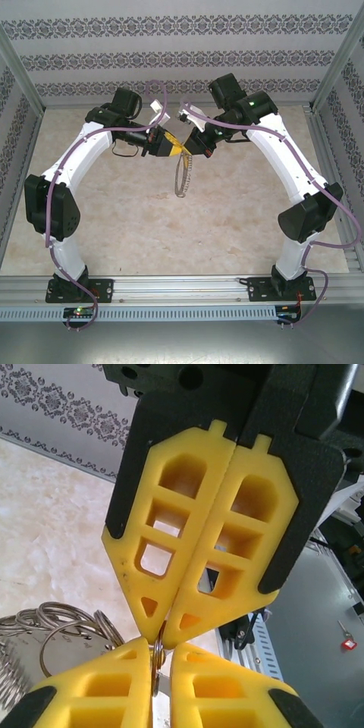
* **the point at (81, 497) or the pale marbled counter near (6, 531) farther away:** The point at (81, 497).
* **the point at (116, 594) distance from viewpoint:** 45.6 cm.
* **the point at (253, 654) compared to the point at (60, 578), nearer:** The point at (60, 578).
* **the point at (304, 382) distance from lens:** 7.0 cm.
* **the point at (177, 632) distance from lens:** 8.8 cm.
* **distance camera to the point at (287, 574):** 8.1 cm.
